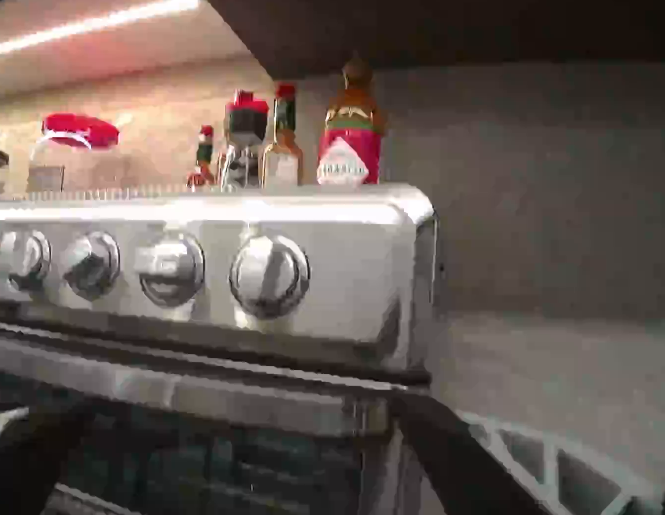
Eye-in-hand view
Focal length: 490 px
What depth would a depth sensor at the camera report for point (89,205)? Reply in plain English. The range from the camera to point (89,205) is 34.4 cm.
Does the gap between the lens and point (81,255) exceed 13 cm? Yes.
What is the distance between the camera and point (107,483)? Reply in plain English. The range from the camera to point (107,483) is 32.5 cm.
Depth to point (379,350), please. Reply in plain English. Measured from the camera, point (379,350) is 26.8 cm away.
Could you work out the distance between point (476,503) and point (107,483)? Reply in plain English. In the real scene, point (476,503) and point (107,483) are separated by 33.1 cm, point to point.
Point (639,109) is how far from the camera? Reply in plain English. Looking through the camera, point (639,109) is about 60.5 cm away.
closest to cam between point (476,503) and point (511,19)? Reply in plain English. Out of point (476,503) and point (511,19), closest to the camera is point (476,503).
